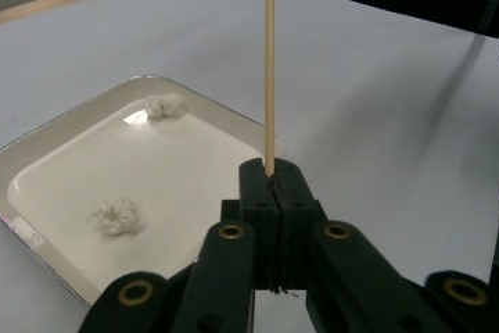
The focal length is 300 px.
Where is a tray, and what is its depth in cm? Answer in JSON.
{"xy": [107, 154], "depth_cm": 21.4}
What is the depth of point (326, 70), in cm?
30.2
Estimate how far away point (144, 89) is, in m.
0.25
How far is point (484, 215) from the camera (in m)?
0.19
